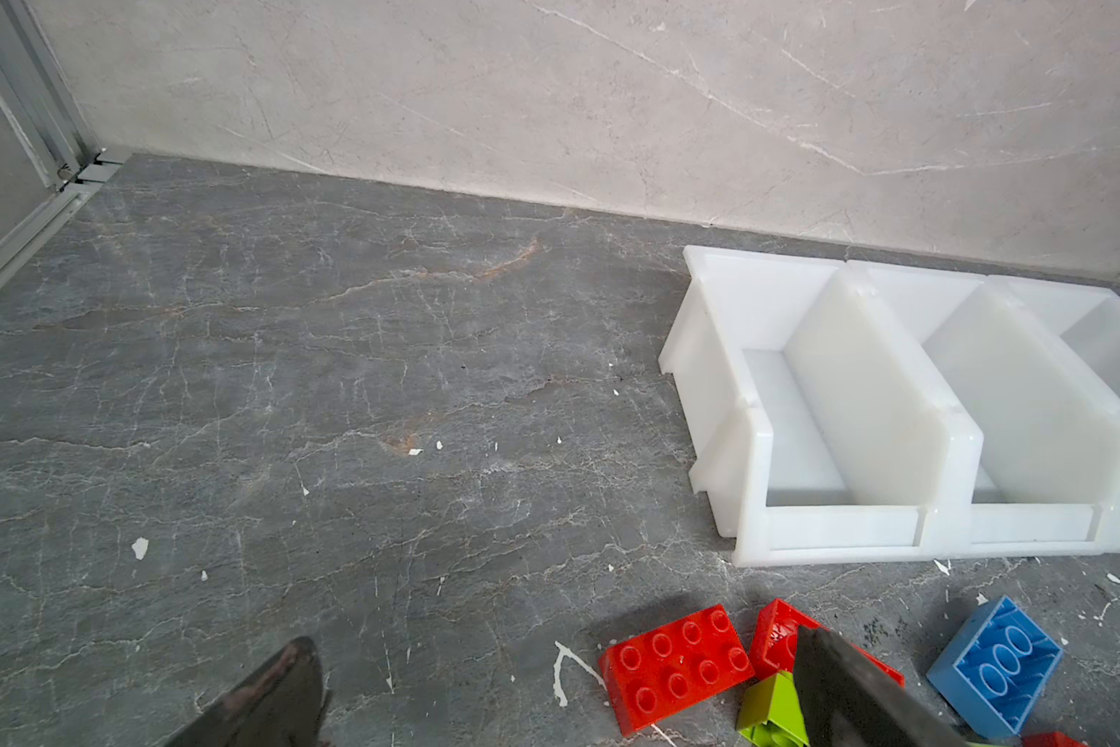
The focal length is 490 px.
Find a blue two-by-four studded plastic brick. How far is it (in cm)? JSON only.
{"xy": [992, 669], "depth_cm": 24.2}
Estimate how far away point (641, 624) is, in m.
0.244
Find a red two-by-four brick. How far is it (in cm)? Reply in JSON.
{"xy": [674, 666], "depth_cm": 21.7}
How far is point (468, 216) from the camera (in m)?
0.433
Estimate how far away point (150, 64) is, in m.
0.399
